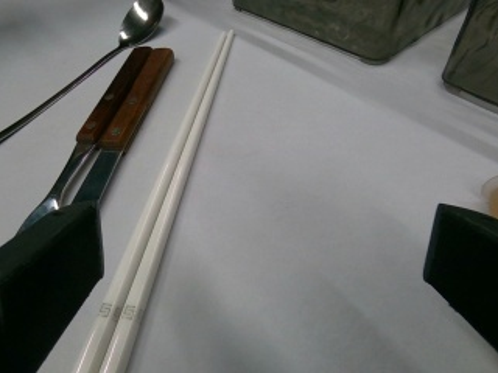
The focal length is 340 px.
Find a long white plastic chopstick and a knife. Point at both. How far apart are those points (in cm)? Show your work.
Long white plastic chopstick: pixel (167, 213), depth: about 15.7 cm
Knife: pixel (117, 137), depth: about 18.6 cm
Offset in the image plane: about 5.1 cm
Depth offset = 18.6 - 15.7 = 2.9 cm
Distance = sqrt(offset in the image plane^2 + depth offset^2) = sqrt(5.1^2 + 2.9^2) = 5.9 cm
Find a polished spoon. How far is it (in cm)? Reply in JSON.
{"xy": [142, 19], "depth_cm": 27.0}
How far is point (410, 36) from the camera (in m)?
0.207
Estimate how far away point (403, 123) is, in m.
0.173
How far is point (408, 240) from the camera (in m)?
0.133
